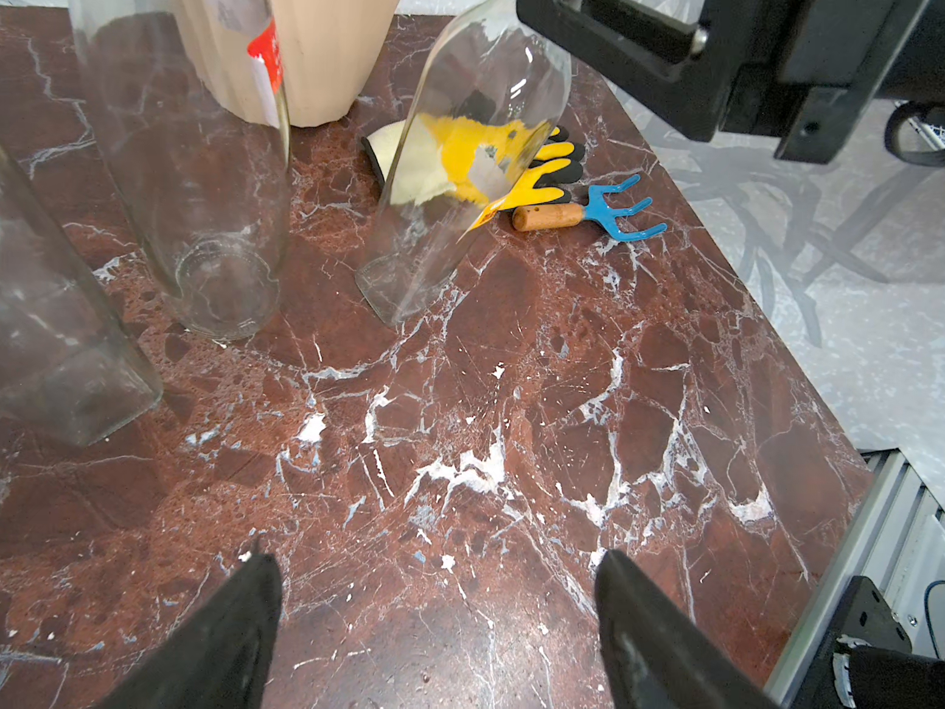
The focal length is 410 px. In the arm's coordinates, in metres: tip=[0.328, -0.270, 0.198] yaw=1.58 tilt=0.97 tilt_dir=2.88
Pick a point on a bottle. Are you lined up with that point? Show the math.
Bottle: pixel (496, 75)
Spot straight below the gripper: (326, 562)
Error right in the picture ≈ 0.025 m
Error up in the picture ≈ 0.173 m
Picture right, in the arm's axes = (cos(yaw), sin(yaw)) = (cos(1.58), sin(1.58)) = (-0.009, 1.000)
Picture up, in the arm's axes = (-sin(yaw), cos(yaw)) = (-1.000, -0.009)
Move = error right · picture right + error up · picture up = 0.025 · (-0.009, 1.000) + 0.173 · (-1.000, -0.009) = (-0.173, 0.023) m
Goal = tip + move = (0.328, -0.270) + (-0.173, 0.023) = (0.155, -0.247) m
Distance to move = √((-0.173)² + 0.023²) = 0.175 m
Lined up (within 0.02 m)? 0.175 ≥ 0.02, so no
